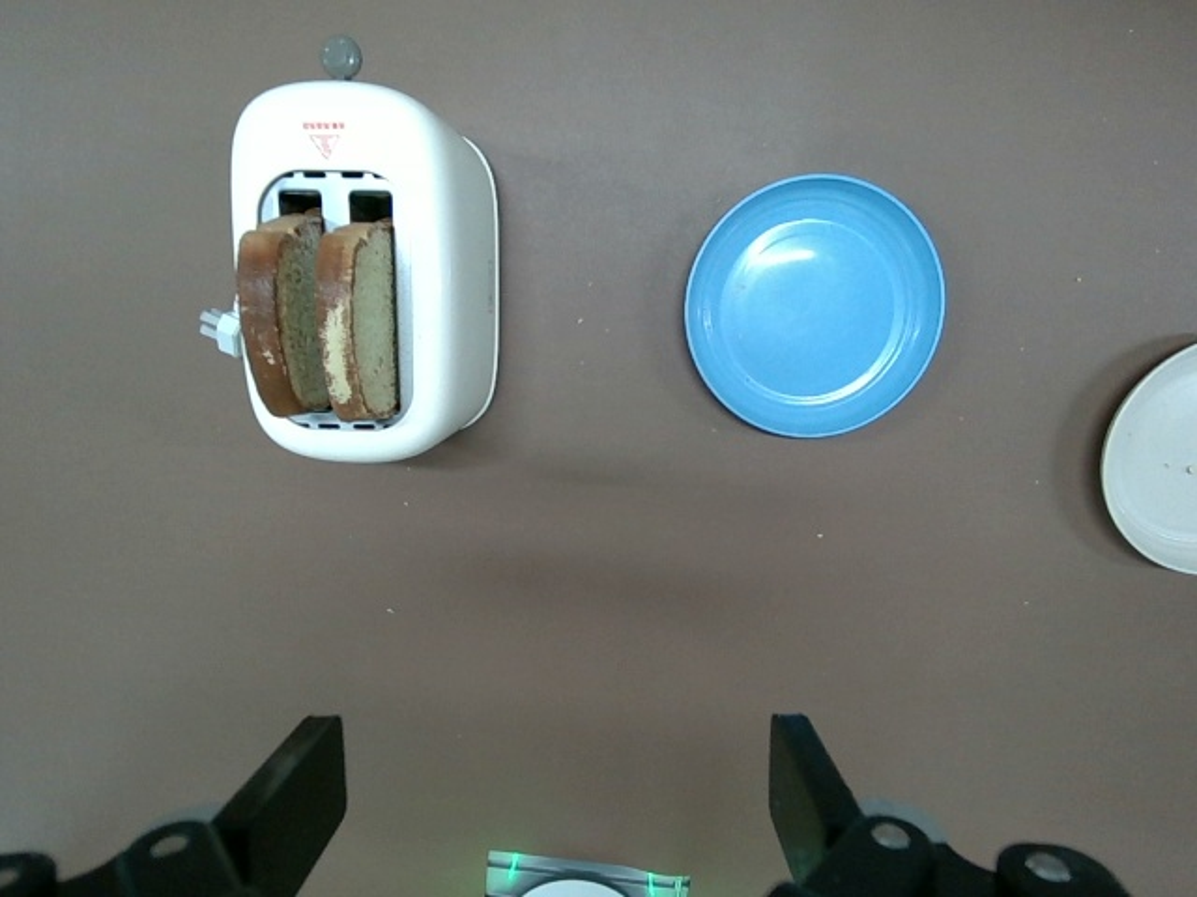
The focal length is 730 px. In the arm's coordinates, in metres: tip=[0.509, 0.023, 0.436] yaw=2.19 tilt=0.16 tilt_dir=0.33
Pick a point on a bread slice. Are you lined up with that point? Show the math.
Bread slice: pixel (356, 260)
Spot straight below the gripper: (615, 403)
Gap right in the image ≈ -0.124 m
Gap up in the image ≈ 0.112 m
Image right, in the arm's axes = (cos(yaw), sin(yaw)) = (cos(2.19), sin(2.19)) = (-0.580, 0.814)
Image up, in the arm's axes = (-sin(yaw), cos(yaw)) = (-0.814, -0.580)
Move = gap right × image right + gap up × image up = -0.124 × (-0.580, 0.814) + 0.112 × (-0.814, -0.580) = (-0.019, -0.166) m
Goal = tip + move = (0.509, 0.023) + (-0.019, -0.166) = (0.490, -0.143) m
Length of the move = √((-0.019)² + (-0.166)²) = 0.167 m
Lined up (within 0.02 m)? 0.167 ≥ 0.02, so no
